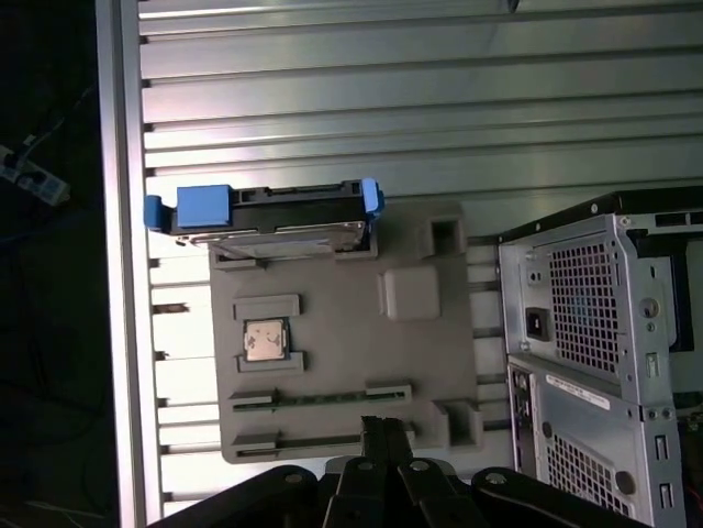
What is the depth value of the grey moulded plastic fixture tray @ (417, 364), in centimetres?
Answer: about 36.7 cm
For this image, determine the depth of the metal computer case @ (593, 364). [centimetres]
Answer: about 26.3 cm
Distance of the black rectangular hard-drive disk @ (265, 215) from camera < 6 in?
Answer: no
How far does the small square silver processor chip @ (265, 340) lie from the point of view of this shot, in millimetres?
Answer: about 356 mm
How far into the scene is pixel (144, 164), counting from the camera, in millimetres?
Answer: about 379 mm
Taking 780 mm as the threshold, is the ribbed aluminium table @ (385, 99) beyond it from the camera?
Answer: no
